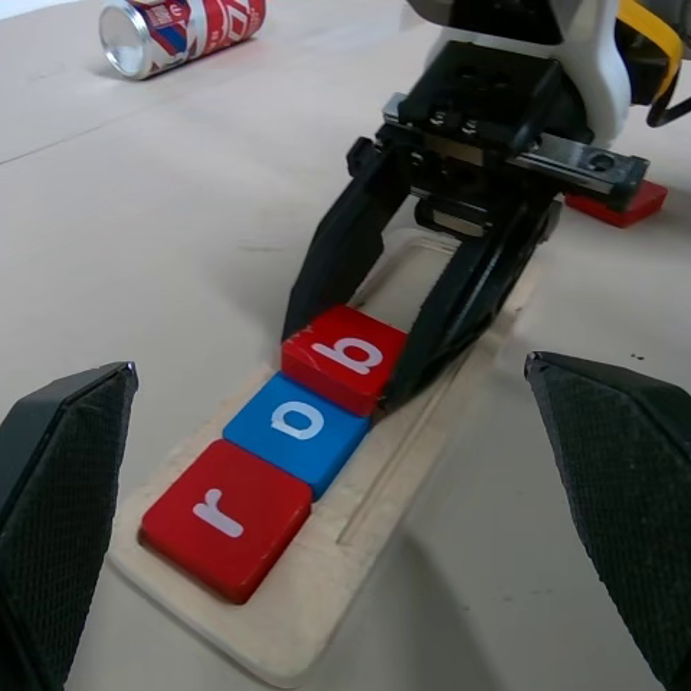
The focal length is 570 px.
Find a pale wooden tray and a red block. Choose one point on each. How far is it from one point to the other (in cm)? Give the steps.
Pale wooden tray: at (281, 629), depth ≈ 11.9 cm
Red block: at (233, 510), depth ≈ 13.4 cm
Gap in the image plane ≈ 2.4 cm
Depth gap = 13.4 - 11.9 = 1.5 cm
Straight-line distance = sqrt(gap in the image plane^2 + depth gap^2) = sqrt(2.4^2 + 1.5^2) = 2.8 cm
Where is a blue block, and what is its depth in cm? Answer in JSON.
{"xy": [288, 425], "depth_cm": 15.3}
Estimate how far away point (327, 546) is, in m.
0.13
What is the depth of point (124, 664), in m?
0.12
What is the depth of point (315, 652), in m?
0.12
